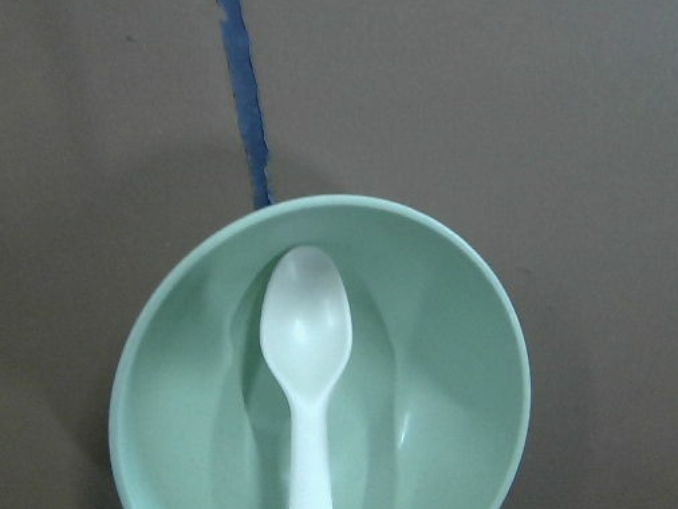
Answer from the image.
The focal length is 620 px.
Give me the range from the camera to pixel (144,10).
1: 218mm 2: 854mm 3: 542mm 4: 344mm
1

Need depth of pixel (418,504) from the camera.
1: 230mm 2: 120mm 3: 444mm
1

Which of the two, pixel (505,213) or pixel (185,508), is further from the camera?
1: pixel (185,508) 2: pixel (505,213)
2

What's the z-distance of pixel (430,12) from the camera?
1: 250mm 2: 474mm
1

